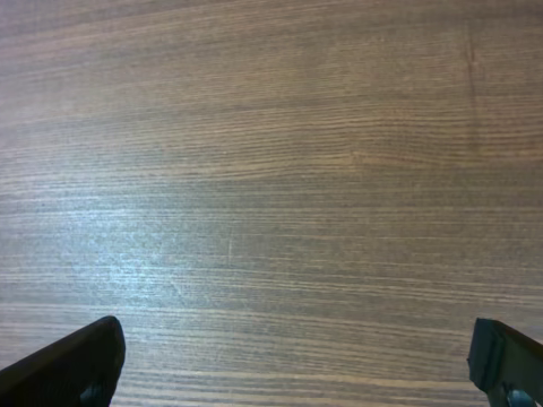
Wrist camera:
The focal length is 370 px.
Point [441, 330] closer than 500 millimeters to the lens? yes
Hey, which is nearer the camera, point [0, 149] or point [491, 101]? Pretty sure it's point [491, 101].
Distance of point [324, 279] relative to point [0, 149]? Use mm. Around 279 millimeters, point to point.
